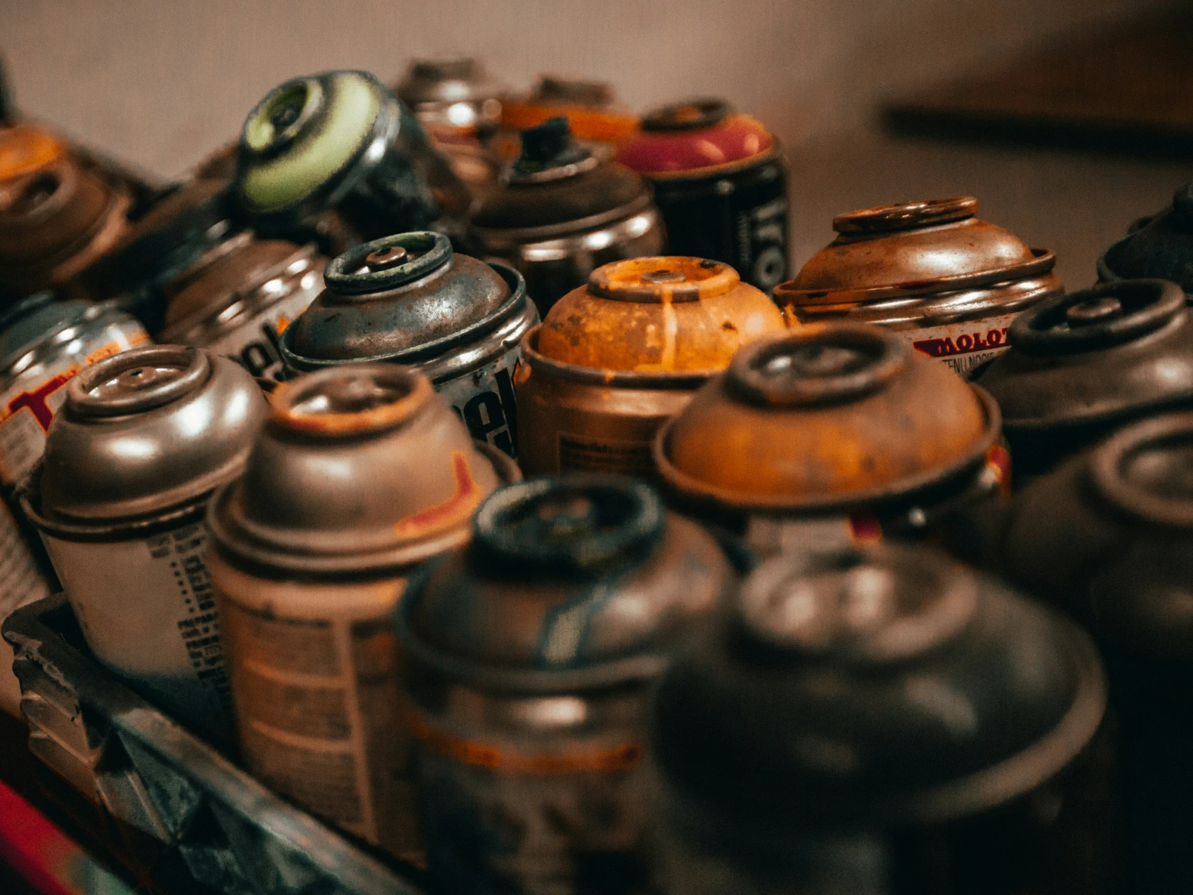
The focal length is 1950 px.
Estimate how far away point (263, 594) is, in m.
0.38
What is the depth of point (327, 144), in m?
0.56
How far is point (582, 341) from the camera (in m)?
0.43
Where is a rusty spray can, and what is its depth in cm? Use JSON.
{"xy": [885, 832], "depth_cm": 28.6}
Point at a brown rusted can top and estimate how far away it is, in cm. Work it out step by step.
Position in the image: (925, 277)
Edge pixels: (775, 287), (1061, 285)
Size in the image = sqrt((1061 - 775)**2 + (287 - 285)**2) = 286 px
Real size ~ 6.6 cm
Distance from the camera = focal length * real size / size in the image = 1950 * 6.6 / 286 = 45.0 cm
